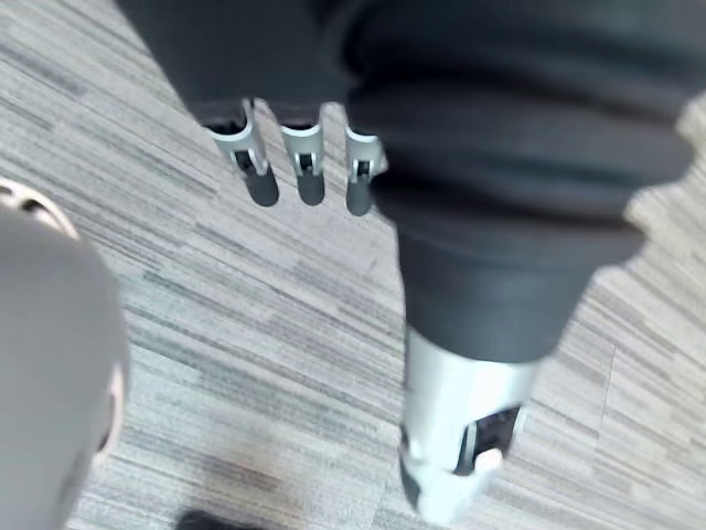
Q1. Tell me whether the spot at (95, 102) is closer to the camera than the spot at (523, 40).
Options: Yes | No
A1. No

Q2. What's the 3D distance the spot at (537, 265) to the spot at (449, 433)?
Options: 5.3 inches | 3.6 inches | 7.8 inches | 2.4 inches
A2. 2.4 inches

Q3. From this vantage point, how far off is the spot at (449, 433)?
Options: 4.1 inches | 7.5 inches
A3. 4.1 inches

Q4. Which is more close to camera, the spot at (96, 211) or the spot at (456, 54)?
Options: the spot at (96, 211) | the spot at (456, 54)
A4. the spot at (456, 54)

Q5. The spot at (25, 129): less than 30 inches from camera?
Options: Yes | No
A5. Yes

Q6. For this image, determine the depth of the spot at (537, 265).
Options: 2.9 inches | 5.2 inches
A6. 2.9 inches

